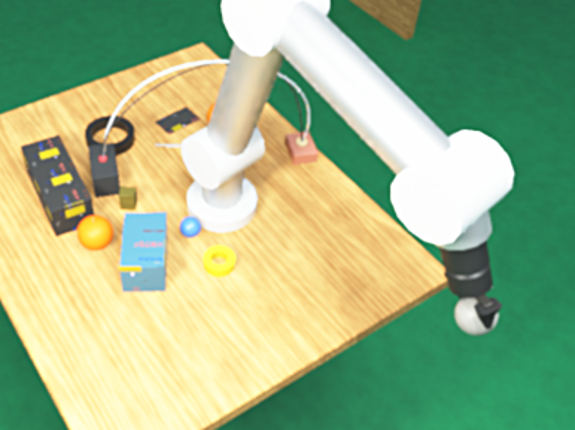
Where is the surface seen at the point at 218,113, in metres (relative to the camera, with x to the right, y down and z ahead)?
(-0.114, -0.167, 1.187)

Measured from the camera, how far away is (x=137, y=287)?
1261mm

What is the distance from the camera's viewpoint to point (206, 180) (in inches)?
50.92

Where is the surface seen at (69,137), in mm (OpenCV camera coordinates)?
(-462, -165, 1518)

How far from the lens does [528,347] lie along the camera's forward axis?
94.42 inches

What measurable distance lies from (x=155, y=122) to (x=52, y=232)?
35.9 cm

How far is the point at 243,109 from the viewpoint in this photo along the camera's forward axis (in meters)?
1.145

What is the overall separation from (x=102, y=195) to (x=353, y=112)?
0.653 m

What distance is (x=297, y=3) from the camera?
96.8cm

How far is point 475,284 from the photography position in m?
0.978

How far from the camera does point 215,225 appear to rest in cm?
136.0

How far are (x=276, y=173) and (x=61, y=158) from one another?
426 millimetres

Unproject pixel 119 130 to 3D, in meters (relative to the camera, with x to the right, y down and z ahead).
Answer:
(-0.360, -0.183, 1.546)

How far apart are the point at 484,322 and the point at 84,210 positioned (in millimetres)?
727

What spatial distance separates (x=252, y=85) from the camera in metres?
1.096

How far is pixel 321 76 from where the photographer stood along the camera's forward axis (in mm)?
952
